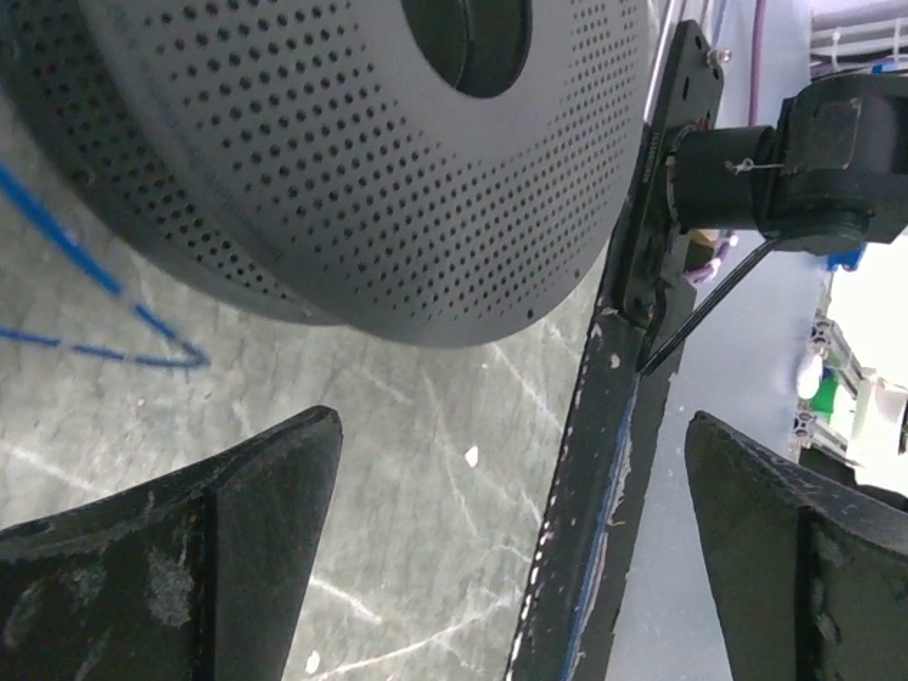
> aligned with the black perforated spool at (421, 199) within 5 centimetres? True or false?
true
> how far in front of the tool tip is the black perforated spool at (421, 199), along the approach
about 5.3 centimetres
